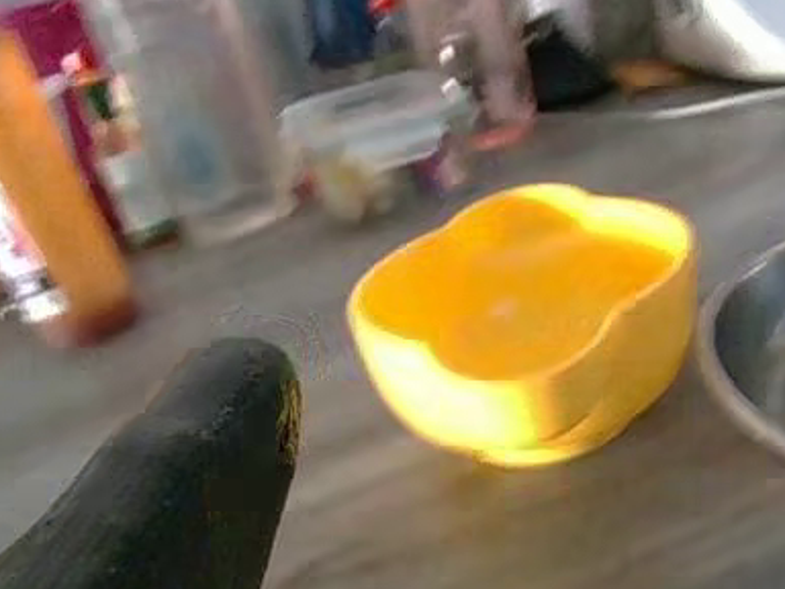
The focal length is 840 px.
Question: Verify: width of the yellow bowl > 2 inches?
Answer: yep

